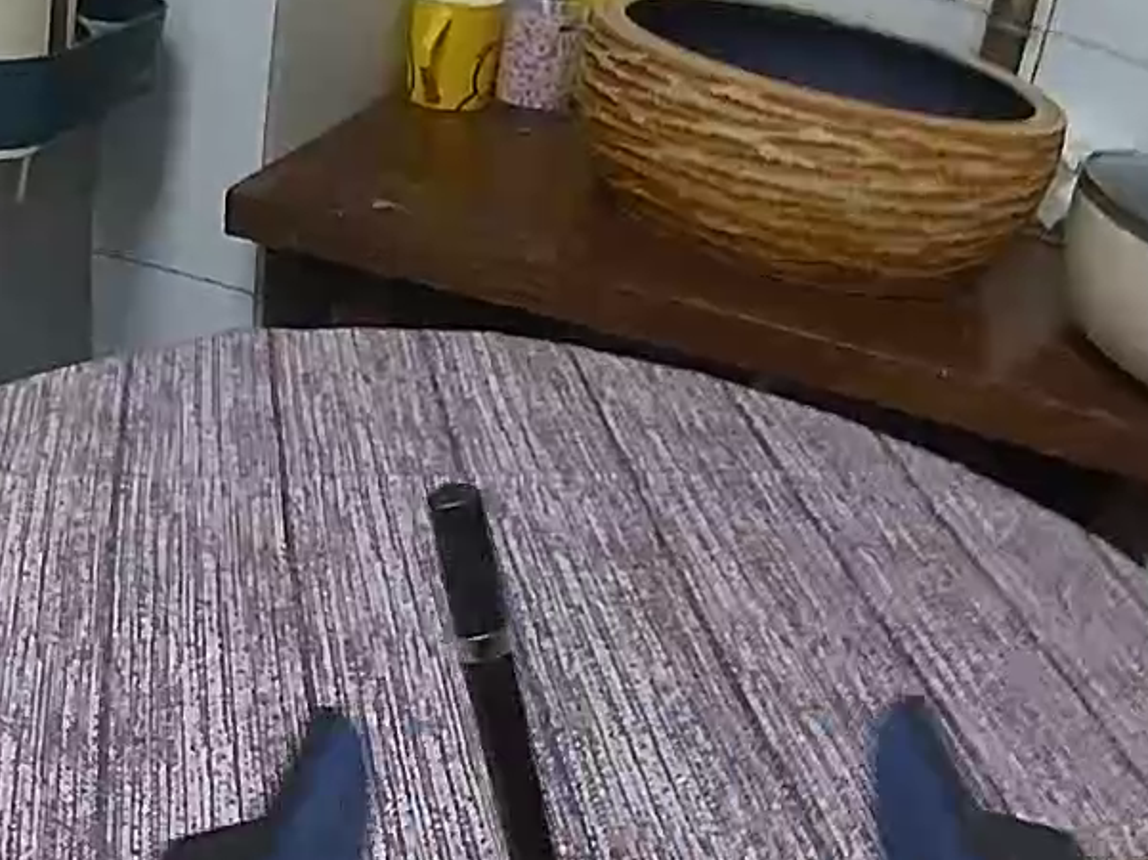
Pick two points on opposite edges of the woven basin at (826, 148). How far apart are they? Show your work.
True size ≈ 33.5 cm
Edges: (584, 84), (1032, 209)
Size in the image = sqrt((1032 - 584)^2 + (209 - 84)^2) = 465 px
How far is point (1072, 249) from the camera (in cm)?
80.4
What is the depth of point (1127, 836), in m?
0.417
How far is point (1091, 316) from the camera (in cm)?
78.9
